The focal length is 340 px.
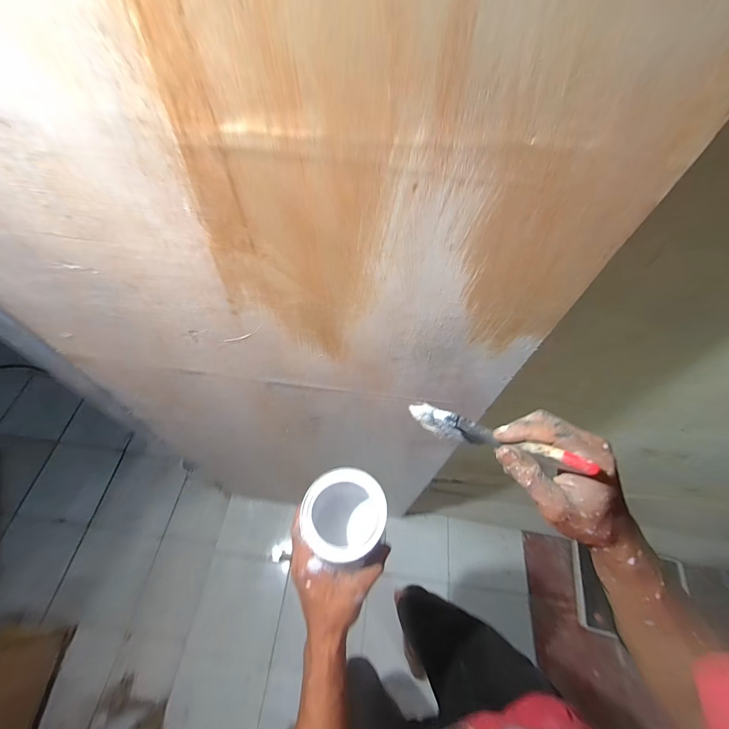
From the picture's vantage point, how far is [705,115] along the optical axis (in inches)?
8.53

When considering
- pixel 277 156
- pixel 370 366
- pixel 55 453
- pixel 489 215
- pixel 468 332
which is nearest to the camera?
pixel 277 156

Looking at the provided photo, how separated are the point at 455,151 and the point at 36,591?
1.843 meters

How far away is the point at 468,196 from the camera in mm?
273

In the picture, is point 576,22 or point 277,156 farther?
point 277,156

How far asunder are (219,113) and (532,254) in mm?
274

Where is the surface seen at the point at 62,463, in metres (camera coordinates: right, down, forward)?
(-1.256, 0.410, 1.431)

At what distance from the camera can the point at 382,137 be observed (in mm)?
242

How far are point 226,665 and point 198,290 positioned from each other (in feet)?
4.492

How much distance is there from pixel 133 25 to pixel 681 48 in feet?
1.033

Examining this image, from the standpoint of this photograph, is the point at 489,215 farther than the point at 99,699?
No

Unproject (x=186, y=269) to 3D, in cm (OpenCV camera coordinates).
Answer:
(-19.0, -10.1, 36.7)

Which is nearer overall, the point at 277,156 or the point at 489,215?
the point at 277,156

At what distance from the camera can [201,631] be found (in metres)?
1.202

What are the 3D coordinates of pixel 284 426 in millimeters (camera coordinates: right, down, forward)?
(-170, 133, 736)

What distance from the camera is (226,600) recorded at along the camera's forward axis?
125.0 cm

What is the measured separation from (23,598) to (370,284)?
172.7cm

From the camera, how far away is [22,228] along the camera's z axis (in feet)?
1.119

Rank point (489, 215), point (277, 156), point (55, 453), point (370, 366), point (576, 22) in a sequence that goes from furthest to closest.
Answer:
point (55, 453) > point (370, 366) > point (489, 215) > point (277, 156) > point (576, 22)

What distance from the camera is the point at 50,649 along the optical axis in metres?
1.109

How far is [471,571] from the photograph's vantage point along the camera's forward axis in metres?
1.295

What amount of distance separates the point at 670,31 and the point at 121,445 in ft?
6.221

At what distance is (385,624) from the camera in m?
1.181
